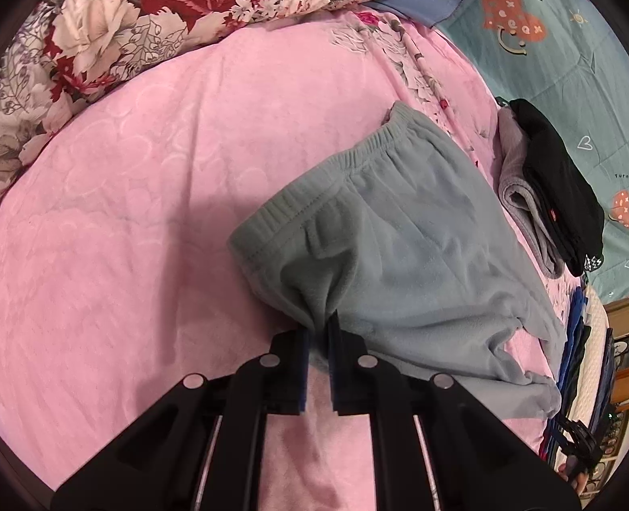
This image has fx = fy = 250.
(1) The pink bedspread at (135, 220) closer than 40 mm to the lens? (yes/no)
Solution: no
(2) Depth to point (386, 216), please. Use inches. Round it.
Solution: 6 in
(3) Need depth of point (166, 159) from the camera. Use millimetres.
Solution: 116 mm
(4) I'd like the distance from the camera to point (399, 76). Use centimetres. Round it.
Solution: 23 cm
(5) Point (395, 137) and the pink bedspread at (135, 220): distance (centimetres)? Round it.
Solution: 19 cm
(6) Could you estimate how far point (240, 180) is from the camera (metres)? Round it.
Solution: 0.13 m
